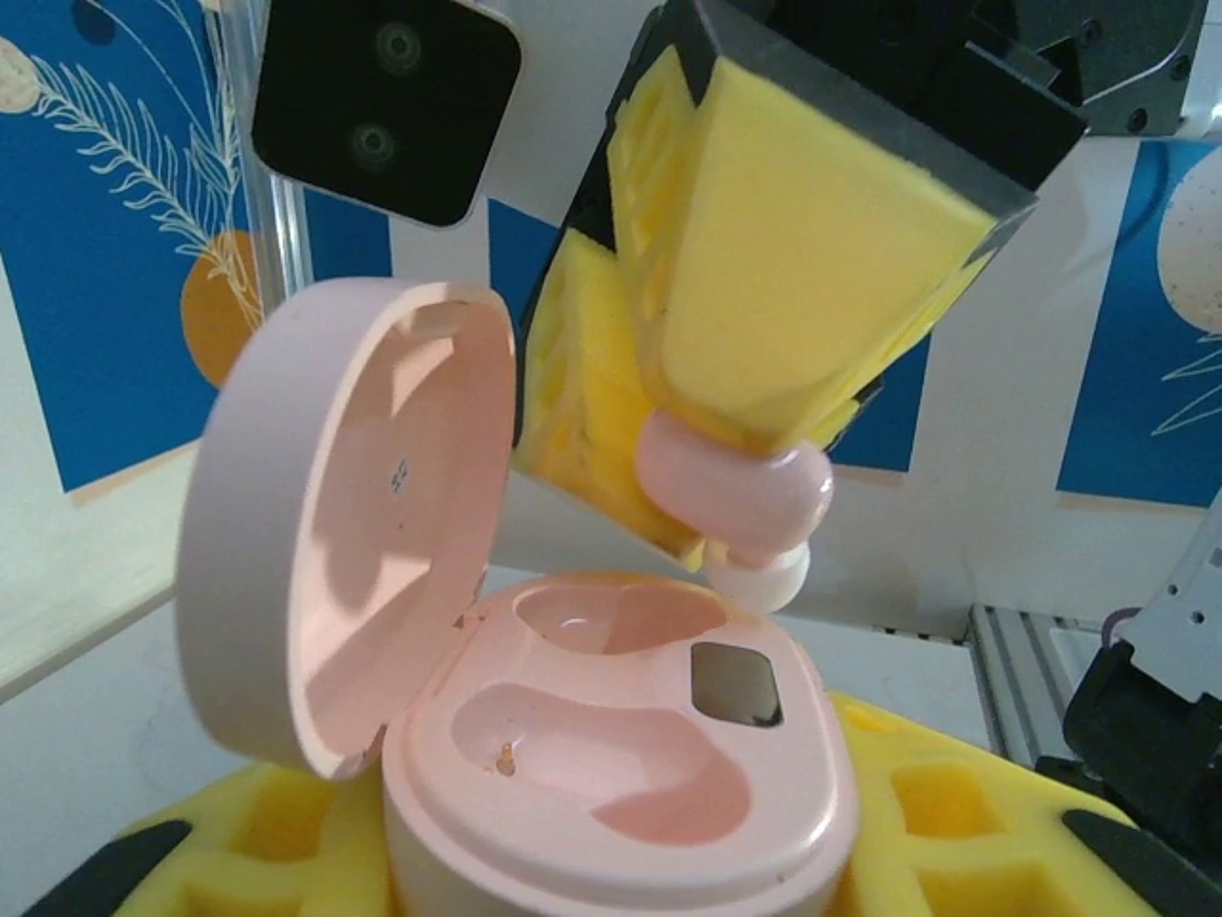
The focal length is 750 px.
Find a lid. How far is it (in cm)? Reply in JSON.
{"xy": [346, 537], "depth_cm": 6.6}
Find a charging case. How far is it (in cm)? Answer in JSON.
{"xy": [621, 767], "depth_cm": 6.1}
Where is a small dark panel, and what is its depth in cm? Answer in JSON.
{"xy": [736, 684], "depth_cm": 7.2}
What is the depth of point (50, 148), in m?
0.564
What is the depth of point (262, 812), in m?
0.064
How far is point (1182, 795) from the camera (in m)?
0.339
